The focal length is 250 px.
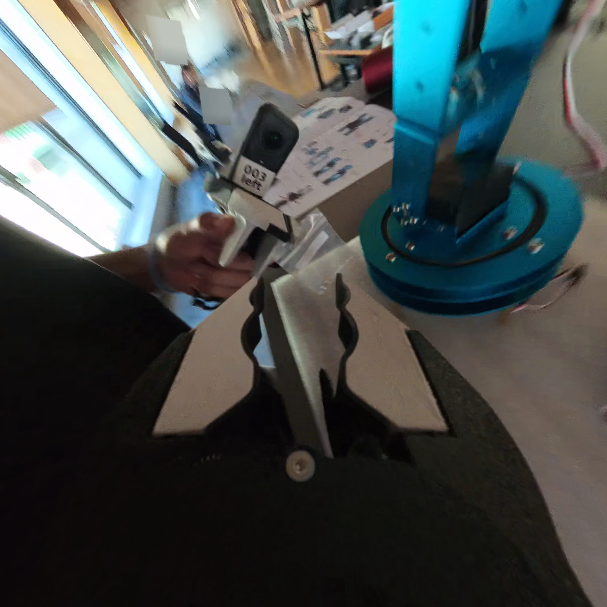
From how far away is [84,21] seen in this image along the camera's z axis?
3477 mm

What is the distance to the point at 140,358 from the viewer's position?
0.205m

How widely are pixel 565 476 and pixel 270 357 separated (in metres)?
0.210

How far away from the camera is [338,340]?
22.7 cm

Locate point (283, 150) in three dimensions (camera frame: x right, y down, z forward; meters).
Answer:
(-0.021, -0.156, 0.260)

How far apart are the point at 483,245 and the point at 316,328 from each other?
145 millimetres

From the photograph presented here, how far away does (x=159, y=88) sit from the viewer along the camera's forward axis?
4.760 m

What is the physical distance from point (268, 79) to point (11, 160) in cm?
450.7

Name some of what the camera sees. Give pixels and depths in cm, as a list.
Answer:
- bag (310, 235): 15.3 cm
- printed sheet (345, 157): 42.2 cm

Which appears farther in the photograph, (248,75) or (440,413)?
(248,75)

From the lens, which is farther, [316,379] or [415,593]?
[316,379]

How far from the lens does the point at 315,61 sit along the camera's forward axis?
12.725 feet

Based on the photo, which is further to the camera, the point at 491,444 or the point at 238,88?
the point at 238,88

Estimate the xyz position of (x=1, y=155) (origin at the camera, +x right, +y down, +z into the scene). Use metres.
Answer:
(-2.322, -1.140, 1.960)

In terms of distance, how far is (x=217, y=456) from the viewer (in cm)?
6.4

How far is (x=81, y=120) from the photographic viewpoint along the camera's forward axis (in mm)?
3255

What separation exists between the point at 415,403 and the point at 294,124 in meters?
0.273

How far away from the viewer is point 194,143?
13.595 feet
